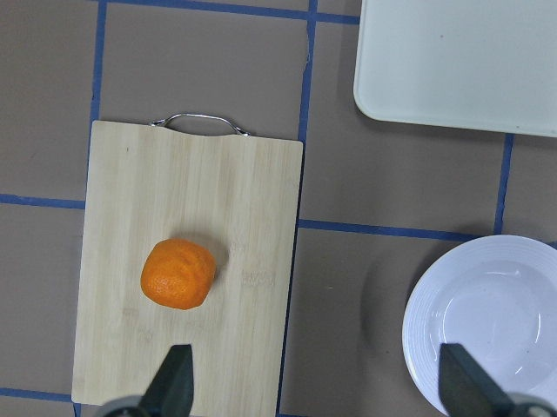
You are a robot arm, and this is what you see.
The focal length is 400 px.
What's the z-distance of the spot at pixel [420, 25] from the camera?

461 mm

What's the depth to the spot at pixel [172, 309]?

473 mm

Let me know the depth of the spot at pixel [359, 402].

493 mm

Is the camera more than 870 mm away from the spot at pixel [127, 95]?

no

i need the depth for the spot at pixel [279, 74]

467 mm

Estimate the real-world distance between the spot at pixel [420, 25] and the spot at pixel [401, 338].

368 mm

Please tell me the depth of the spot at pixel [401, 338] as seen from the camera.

489 mm

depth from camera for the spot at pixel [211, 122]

469 mm

